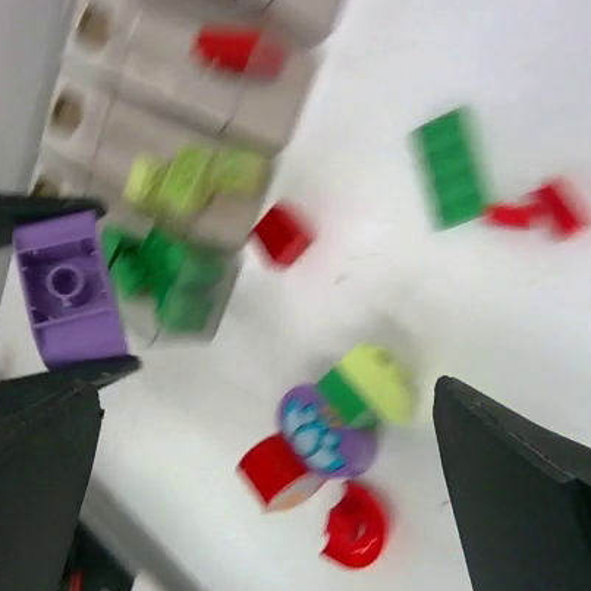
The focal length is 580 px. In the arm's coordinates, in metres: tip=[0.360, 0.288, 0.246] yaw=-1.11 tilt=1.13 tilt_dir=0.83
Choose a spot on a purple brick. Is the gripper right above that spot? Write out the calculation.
Purple brick: at (63, 270)
Where the gripper would land: (512, 390)
Offset right in the image ≈ -0.108 m
Offset up in the image ≈ 0.048 m
Image right, in the arm's axes = (cos(yaw), sin(yaw)) = (cos(-1.11), sin(-1.11)) = (0.445, -0.896)
Image up, in the arm's axes = (-sin(yaw), cos(yaw)) = (0.896, 0.445)
Move = offset right × image right + offset up × image up = -0.108 × (0.445, -0.896) + 0.048 × (0.896, 0.445) = (-0.005, 0.118) m
Goal = tip + move = (0.360, 0.288) + (-0.005, 0.118) = (0.355, 0.406) m
Distance to move = √((-0.005)² + 0.118²) = 0.118 m
Lined up (within 0.02 m)? 0.118 ≥ 0.02, so no
